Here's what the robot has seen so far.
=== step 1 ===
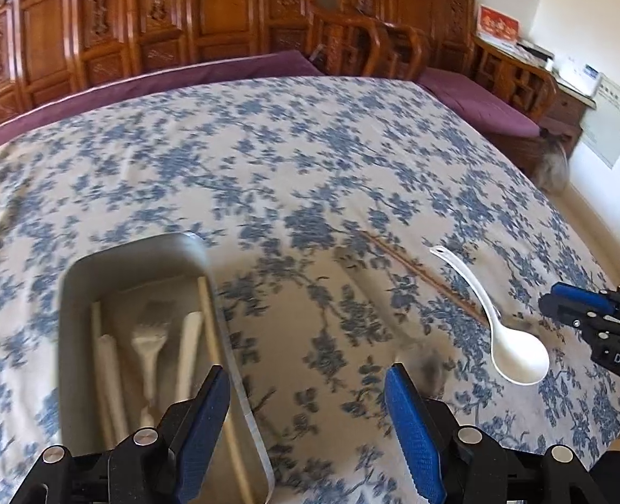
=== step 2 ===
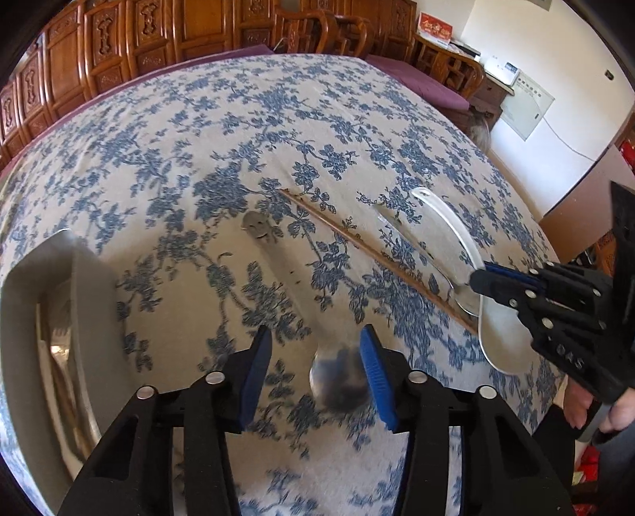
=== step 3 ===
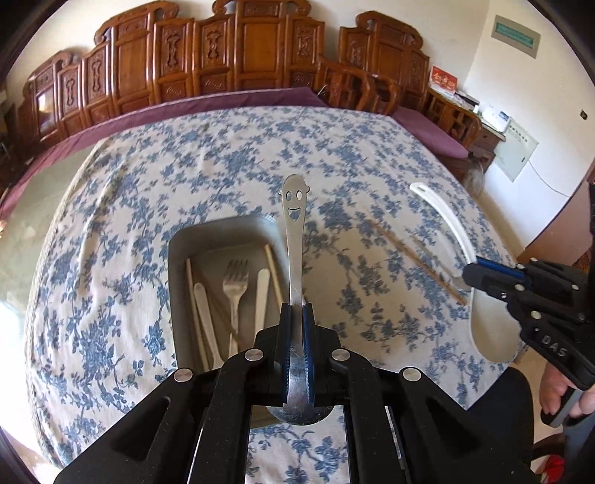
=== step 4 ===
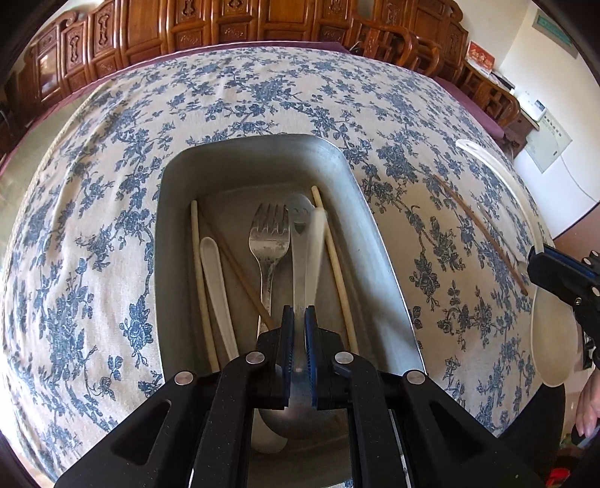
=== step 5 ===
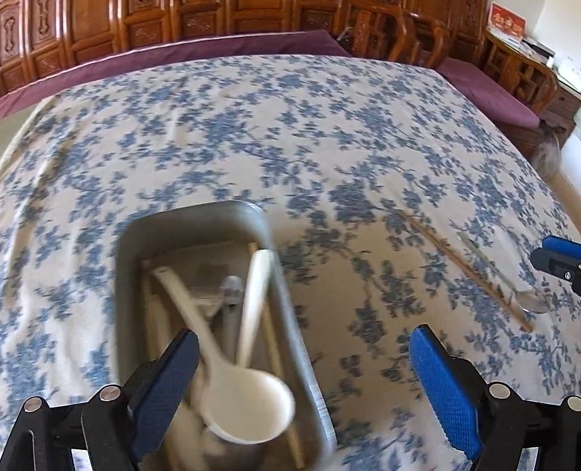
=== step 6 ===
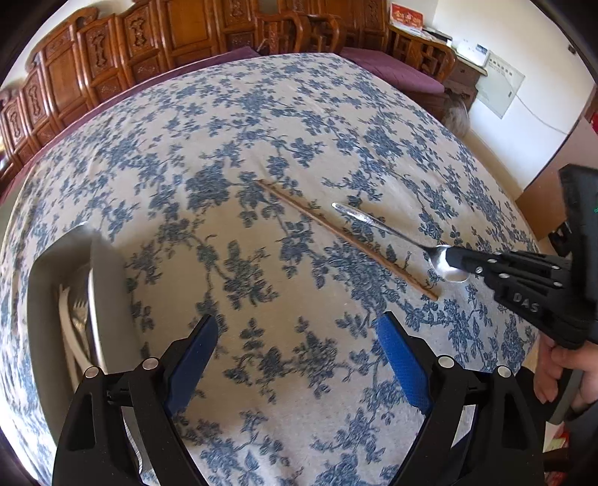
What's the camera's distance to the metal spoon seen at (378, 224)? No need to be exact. 21 cm.
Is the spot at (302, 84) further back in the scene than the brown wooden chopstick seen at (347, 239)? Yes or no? Yes.
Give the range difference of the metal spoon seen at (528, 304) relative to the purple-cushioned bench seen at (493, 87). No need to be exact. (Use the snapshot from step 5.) -70 cm.
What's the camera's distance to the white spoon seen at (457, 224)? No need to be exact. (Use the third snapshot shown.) 14 cm.
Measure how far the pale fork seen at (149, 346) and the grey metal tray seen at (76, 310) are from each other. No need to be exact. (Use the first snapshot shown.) 7 cm.
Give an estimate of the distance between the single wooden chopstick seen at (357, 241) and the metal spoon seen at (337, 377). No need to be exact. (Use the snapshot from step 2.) 10 cm.
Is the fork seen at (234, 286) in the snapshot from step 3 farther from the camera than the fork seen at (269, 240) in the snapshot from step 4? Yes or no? Yes.
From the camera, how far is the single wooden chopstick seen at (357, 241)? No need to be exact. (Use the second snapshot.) 18 cm.
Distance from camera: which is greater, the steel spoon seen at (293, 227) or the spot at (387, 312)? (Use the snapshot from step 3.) The spot at (387, 312).
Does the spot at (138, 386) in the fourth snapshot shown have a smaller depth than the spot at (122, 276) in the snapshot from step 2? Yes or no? Yes.
